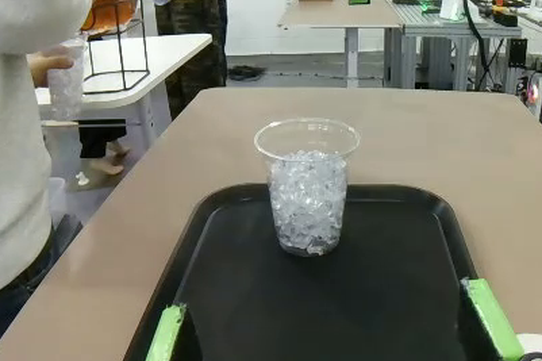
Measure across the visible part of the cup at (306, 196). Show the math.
Physical span ≈ 12.7 cm
Opposite edges: (306, 118), (306, 256)
Span in pixels = 256 - 118 = 138 px
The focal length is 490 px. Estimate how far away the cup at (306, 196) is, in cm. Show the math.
Depth = focal length × physical span / span in pixels = 490 × 12.7 / 138 = 45.1 cm
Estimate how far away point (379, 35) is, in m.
4.273
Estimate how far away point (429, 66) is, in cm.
304.2
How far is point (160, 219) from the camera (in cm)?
49.8
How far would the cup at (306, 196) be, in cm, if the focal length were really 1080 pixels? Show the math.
Depth = focal length × physical span / span in pixels = 1080 × 12.7 / 138 = 99.4 cm
